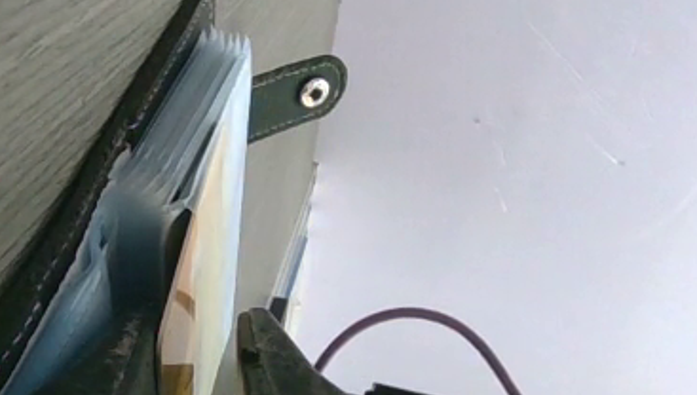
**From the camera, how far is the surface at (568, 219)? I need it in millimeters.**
757 mm.

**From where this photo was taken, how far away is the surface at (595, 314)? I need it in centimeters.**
79.4 cm.

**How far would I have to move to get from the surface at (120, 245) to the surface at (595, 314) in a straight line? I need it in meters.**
0.720 m.

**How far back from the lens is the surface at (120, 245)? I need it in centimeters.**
12.9 cm.

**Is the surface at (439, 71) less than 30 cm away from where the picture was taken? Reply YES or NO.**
NO.

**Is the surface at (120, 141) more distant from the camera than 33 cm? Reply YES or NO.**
NO.

